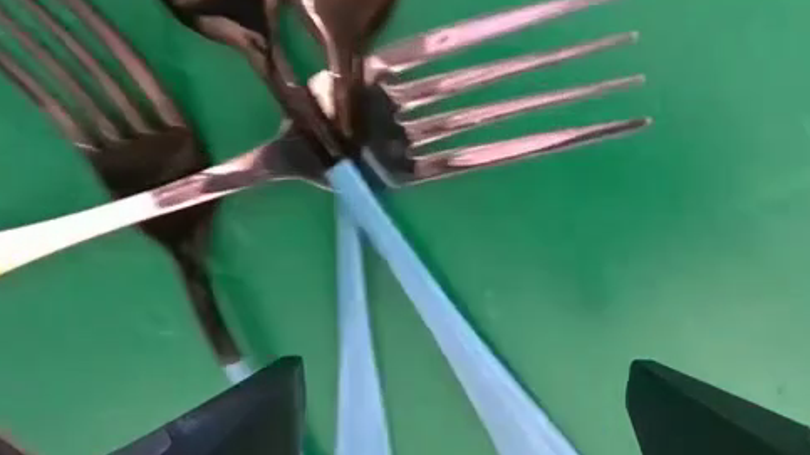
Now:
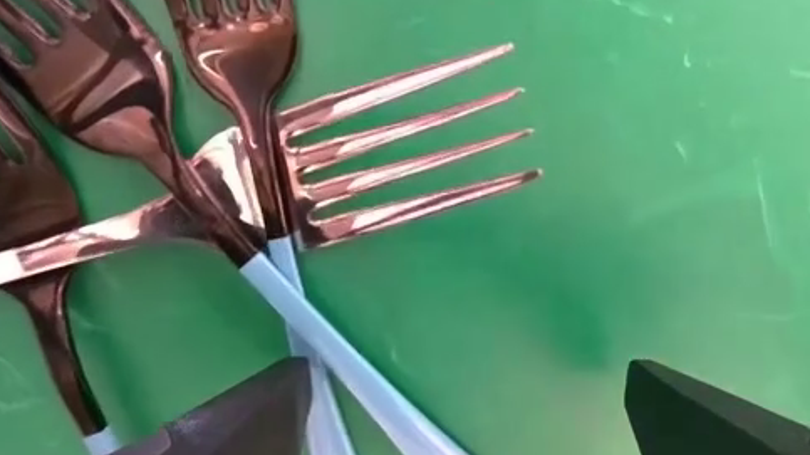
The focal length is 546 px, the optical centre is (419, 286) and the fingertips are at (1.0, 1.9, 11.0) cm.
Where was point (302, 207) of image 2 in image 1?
[400, 144]
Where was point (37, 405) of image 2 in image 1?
[184, 333]
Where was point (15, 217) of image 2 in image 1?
[153, 171]
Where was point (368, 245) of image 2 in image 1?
[463, 183]
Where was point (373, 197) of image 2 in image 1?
[469, 136]
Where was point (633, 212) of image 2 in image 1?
[747, 189]
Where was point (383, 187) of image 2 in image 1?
[480, 127]
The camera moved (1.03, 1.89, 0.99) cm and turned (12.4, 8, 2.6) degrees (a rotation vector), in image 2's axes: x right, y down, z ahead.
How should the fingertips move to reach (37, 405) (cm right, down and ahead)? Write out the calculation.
Match in image 1: (184, 333)
Lens distortion: small
Corrected for the turn = (184, 333) rotated by (-12.4, -8, -2.6) degrees = (78, 479)
Shift in y = 479 - 405 = 74 px
Pixels from centre = 479 - 286 = 193 px
Depth = (focal length * move down - pixels from centre * move ahead) / shift = (546 * 1.89 - 193 * 0.99) / 74 = (1031.94 - 191.07) / 74 = 840.87 / 74 = 11.4 cm
Right of the camera = (x - centre x) * depth / focal length = (37 - 419) * 11.4 / 546 = -8.0 cm
Down from the camera = (y - centre y) * depth / focal length = (405 - 286) * 11.4 / 546 = 2.5 cm
Offset = (right, down, depth) - fingertips = (-8.0, 2.5, 11.4) - (1.0, 1.9, 11.0) = (-9.0, 0.6, 0.4) cm
Between the fingers? no
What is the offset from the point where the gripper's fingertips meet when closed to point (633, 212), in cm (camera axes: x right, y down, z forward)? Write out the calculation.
Match in image 1: (747, 189)
Lens distortion: small
Corrected for the turn = (747, 189) rotated by (-12.4, -8, -2.6) degrees = (645, 299)
Shift in y = 299 - 212 = 87 px
Pixels from centre = 299 - 286 = 13 px
Depth = (focal length * move down - pixels from centre * move ahead) / shift = (546 * 1.89 - 13 * 0.99) / 87 = (1031.94 - 12.87) / 87 = 1019.07 / 87 = 11.7 cm
Right of the camera = (x - centre x) * depth / focal length = (633 - 419) * 11.7 / 546 = 4.6 cm
Down from the camera = (y - centre y) * depth / focal length = (212 - 286) * 11.7 / 546 = -1.6 cm
Offset = (right, down, depth) - fingertips = (4.6, -1.6, 11.7) - (1.0, 1.9, 11.0) = (3.6, -3.5, 0.7) cm
Between the fingers? no
